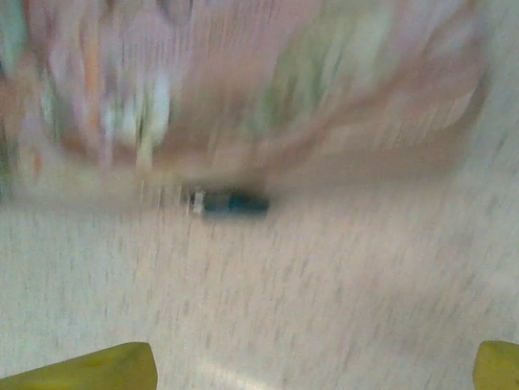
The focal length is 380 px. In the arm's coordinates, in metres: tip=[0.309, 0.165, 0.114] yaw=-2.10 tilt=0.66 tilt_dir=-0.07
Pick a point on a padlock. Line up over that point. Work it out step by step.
Padlock: at (231, 203)
Going straight down, the gripper lands at: (380, 312)
Gap right in the image ≈ -0.069 m
Gap up in the image ≈ 0.056 m
Image right, in the arm's axes = (cos(yaw), sin(yaw)) = (cos(-2.10), sin(-2.10)) = (-0.505, -0.863)
Image up, in the arm's axes = (-sin(yaw), cos(yaw)) = (0.863, -0.505)
Move = gap right × image right + gap up × image up = -0.069 × (-0.505, -0.863) + 0.056 × (0.863, -0.505) = (0.083, 0.031) m
Target = tip + move = (0.309, 0.165) + (0.083, 0.031) = (0.392, 0.196) m
Distance to move = √(0.083² + 0.031²) = 0.089 m
Already lined up (within 0.02 m)? 0.089 ≥ 0.02, so no
